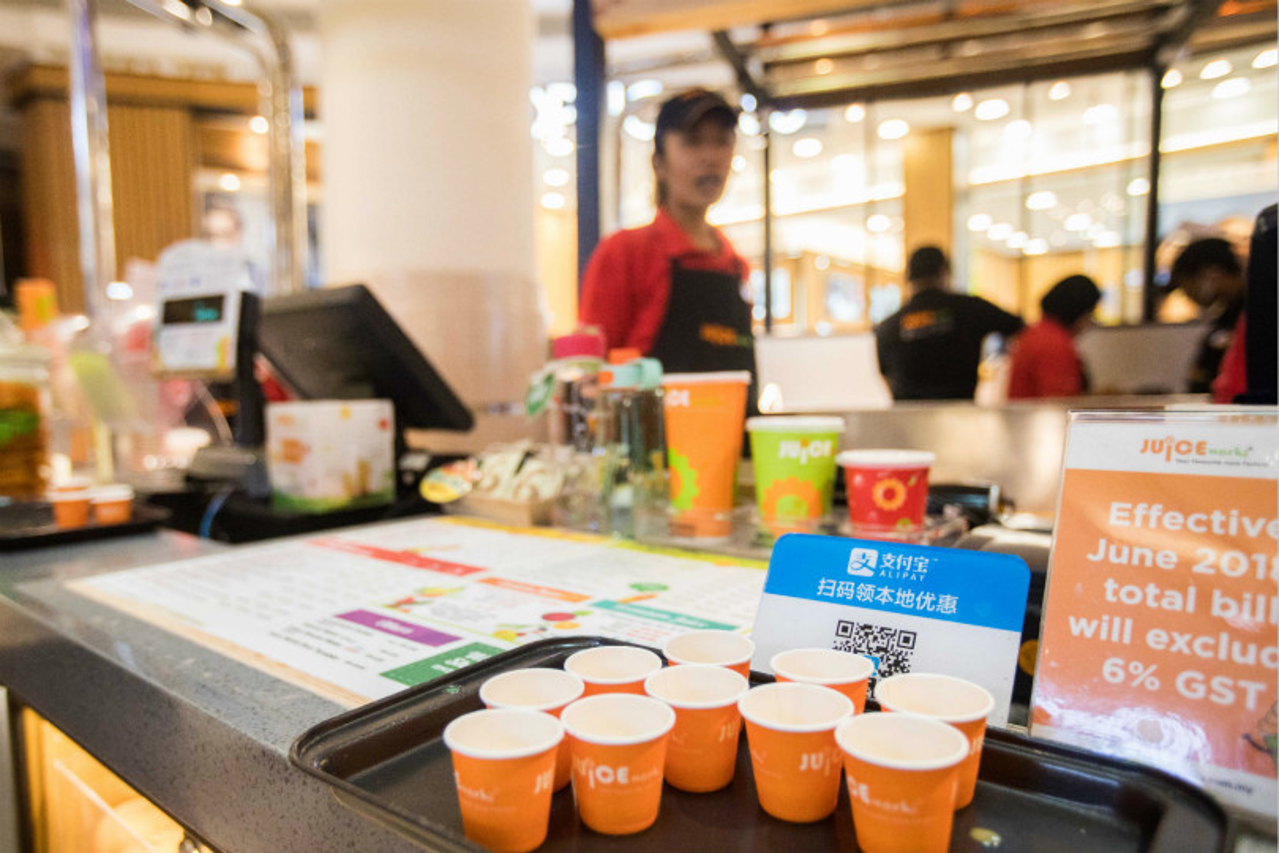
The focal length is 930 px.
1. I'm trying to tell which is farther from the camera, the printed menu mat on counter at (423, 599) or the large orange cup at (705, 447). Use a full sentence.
Comparing how far the printed menu mat on counter at (423, 599) and the large orange cup at (705, 447) are from the camera, the farther is the large orange cup.
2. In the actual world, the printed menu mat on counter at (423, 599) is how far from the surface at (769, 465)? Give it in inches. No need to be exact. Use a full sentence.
A string stretched from the printed menu mat on counter at (423, 599) to the surface at (769, 465) would measure 13 inches.
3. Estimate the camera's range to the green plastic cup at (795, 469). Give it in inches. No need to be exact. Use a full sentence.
The depth of the green plastic cup at (795, 469) is 32 inches.
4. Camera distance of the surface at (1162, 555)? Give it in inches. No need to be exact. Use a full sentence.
Looking through the camera, the surface at (1162, 555) is about 18 inches away.
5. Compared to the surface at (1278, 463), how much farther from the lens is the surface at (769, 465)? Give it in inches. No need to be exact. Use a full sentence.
Along the depth axis, the surface at (769, 465) lies beyond the surface at (1278, 463) by 15 inches.
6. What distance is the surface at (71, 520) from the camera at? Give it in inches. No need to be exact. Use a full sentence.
The distance between the lens and the surface at (71, 520) is 40 inches.
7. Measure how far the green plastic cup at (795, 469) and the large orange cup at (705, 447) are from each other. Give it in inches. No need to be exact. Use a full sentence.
As the crow flies, the green plastic cup at (795, 469) to the large orange cup at (705, 447) is 4 inches.
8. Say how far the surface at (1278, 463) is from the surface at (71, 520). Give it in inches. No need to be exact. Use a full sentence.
The vector from the surface at (1278, 463) to the surface at (71, 520) has a length of 43 inches.
